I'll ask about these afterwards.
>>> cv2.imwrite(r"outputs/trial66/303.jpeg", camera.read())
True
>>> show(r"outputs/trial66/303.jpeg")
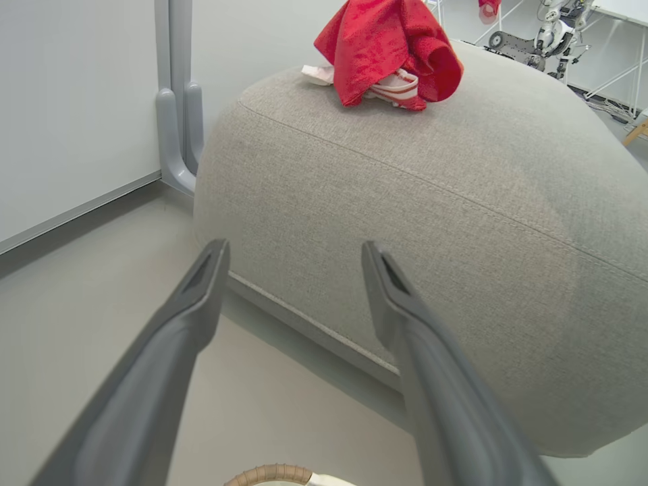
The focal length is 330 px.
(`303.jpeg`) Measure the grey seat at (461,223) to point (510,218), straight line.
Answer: 1.6 inches
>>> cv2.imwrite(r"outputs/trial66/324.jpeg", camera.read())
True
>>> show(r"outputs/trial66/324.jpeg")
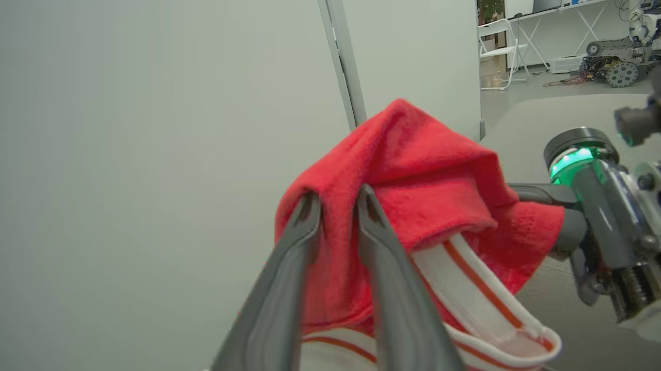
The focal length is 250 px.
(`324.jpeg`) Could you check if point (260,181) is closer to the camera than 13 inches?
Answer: No
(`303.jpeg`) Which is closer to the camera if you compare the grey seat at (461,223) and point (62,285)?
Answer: The grey seat at (461,223)
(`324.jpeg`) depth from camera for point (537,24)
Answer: 116.2 inches
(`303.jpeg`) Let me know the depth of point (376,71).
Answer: 12.5 inches
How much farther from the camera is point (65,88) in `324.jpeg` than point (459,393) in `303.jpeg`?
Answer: 10.8 inches
